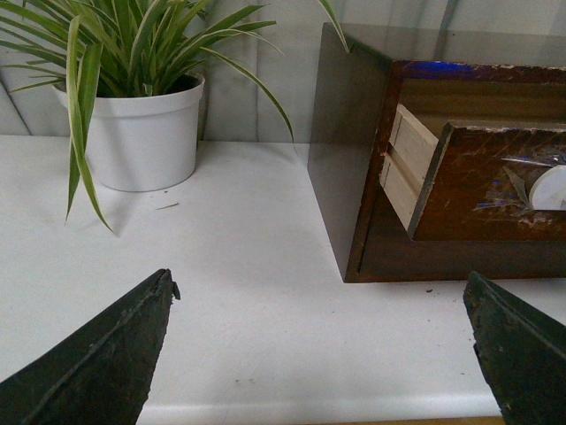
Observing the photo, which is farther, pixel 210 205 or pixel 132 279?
pixel 210 205

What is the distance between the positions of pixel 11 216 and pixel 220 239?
0.255 m

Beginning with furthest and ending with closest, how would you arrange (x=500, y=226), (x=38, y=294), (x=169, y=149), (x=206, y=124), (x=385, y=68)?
1. (x=206, y=124)
2. (x=169, y=149)
3. (x=38, y=294)
4. (x=385, y=68)
5. (x=500, y=226)

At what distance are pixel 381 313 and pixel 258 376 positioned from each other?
0.127 m

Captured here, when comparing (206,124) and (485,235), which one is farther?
(206,124)

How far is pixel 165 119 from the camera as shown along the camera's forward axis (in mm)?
429

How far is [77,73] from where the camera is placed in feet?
1.130

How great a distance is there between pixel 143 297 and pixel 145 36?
0.371 m

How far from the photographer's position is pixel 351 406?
252mm

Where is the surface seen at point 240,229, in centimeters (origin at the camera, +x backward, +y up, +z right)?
(-42.2, -1.5, -5.0)

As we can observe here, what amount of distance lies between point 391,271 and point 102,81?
0.399 meters

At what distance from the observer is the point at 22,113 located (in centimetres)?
59.2

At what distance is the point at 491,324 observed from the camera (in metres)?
0.088

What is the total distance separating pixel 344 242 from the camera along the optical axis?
346 mm

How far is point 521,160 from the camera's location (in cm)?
19.4

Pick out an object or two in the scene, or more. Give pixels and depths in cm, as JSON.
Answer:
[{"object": "drawer", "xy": [478, 189], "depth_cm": 20.6}]

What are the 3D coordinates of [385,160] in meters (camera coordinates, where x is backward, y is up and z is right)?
(-0.277, 0.044, 0.080)

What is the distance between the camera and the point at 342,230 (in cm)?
35.4
